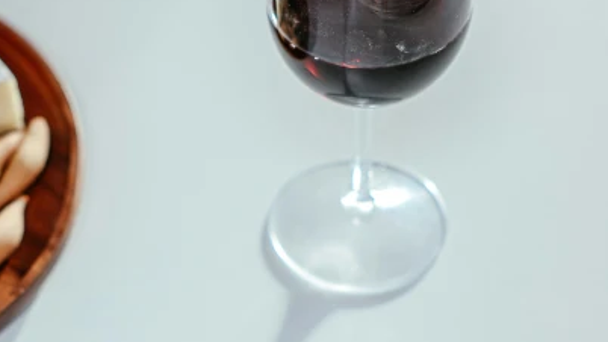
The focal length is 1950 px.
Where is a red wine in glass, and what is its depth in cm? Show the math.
Pixel: (369, 17)
Opposite edges: (271, 21), (469, 12)
Size in pixels = sqrt((469 - 271)**2 + (21 - 12)**2) = 198 px
True size ~ 7.2 cm
Distance = focal length * true size / size in pixels = 1950 * 7.2 / 198 = 70.9 cm
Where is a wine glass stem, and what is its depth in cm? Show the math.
Pixel: (363, 156)
Opposite edges: (360, 203), (365, 106)
Size in pixels = sqrt((365 - 360)**2 + (203 - 106)**2) = 97 px
True size ~ 4.0 cm
Distance = focal length * true size / size in pixels = 1950 * 4.0 / 97 = 80.4 cm
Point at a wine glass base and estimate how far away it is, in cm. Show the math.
Pixel: (357, 230)
Opposite edges: (266, 229), (445, 232)
Size in pixels = sqrt((445 - 266)**2 + (232 - 229)**2) = 179 px
True size ~ 7.3 cm
Distance = focal length * true size / size in pixels = 1950 * 7.3 / 179 = 79.5 cm
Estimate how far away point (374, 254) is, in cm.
79.4
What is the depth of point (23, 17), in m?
0.914
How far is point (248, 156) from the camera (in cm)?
83.8
